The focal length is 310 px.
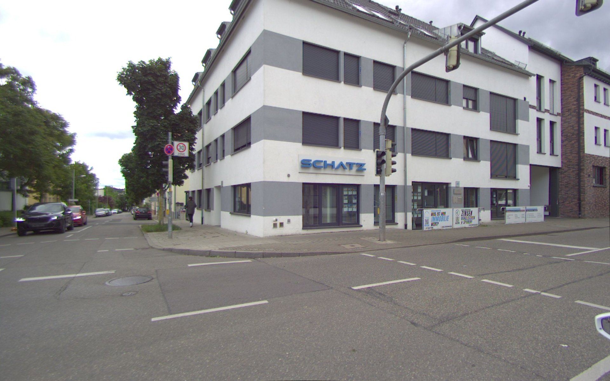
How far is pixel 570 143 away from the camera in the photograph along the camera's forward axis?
22152mm

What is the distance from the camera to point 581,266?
261 inches

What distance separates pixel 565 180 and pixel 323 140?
1995 centimetres

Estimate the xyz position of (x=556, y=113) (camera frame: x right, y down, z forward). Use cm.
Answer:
(1819, -557, 2280)

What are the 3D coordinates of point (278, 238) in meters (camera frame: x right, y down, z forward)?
(-0.96, 1.46, 10.39)

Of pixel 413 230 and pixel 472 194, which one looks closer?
pixel 413 230

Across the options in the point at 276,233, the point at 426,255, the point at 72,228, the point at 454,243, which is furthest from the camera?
the point at 72,228

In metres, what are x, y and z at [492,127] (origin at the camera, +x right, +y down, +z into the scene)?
(11.15, -3.76, 18.82)

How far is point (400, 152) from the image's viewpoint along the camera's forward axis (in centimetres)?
1515

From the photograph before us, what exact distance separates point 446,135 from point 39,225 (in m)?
21.5

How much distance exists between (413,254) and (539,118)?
2010 cm

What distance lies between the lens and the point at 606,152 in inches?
938

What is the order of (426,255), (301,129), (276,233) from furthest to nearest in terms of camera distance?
1. (301,129)
2. (276,233)
3. (426,255)

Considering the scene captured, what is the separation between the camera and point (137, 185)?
45.9 meters

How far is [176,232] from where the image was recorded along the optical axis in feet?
45.2

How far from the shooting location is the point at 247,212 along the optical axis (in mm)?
12984

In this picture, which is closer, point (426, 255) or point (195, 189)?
point (426, 255)

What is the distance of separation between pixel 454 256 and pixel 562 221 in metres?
14.3

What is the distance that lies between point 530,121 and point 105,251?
84.6 feet

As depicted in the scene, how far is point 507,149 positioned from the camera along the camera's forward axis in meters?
19.8

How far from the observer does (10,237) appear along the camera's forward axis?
13208mm

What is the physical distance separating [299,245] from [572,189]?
2296 centimetres

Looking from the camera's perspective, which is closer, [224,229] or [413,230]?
[413,230]
